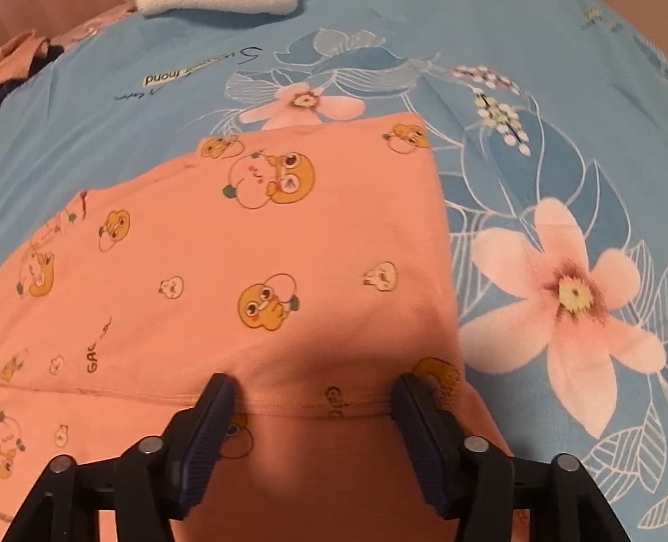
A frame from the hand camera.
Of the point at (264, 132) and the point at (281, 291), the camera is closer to the point at (281, 291).
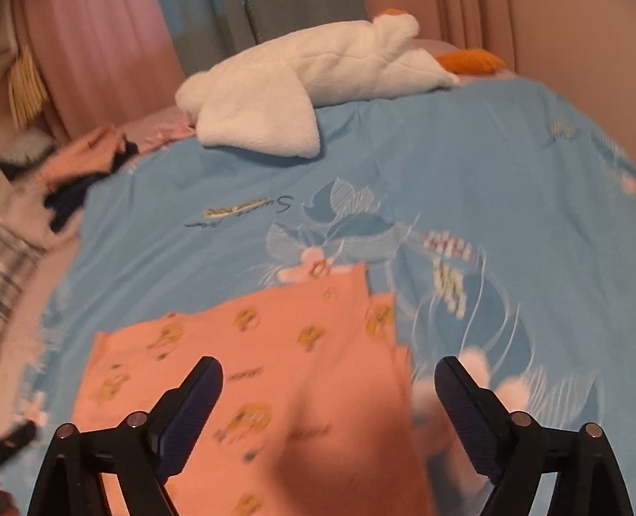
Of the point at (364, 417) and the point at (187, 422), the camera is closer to the point at (187, 422).
